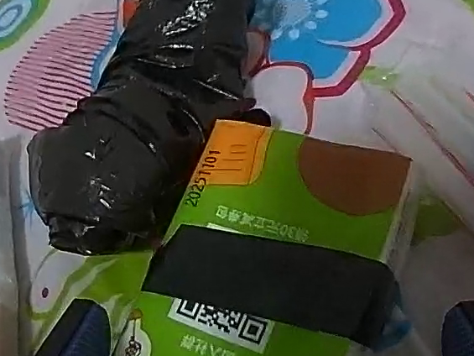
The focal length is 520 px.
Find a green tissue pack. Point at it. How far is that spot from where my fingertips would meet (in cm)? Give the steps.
Where the fingertips would meet: pixel (278, 314), depth: about 12.9 cm
Green tissue pack: pixel (278, 270), depth: about 10.8 cm
Ahead = object depth - fingertip depth = 10.8 - 12.9 = -2.1 cm
Right of the fingertips: about 0.0 cm
Down from the fingertips: about -1.6 cm
Distance = sqrt(ahead^2 + right^2 + down^2) = sqrt((-2.1)^2 + 0.0^2 + (-1.6)^2) = 2.6 cm
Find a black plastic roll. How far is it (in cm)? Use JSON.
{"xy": [162, 102], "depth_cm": 13.6}
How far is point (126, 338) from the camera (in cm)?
10.9
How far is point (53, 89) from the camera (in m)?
0.192
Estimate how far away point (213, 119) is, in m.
0.143
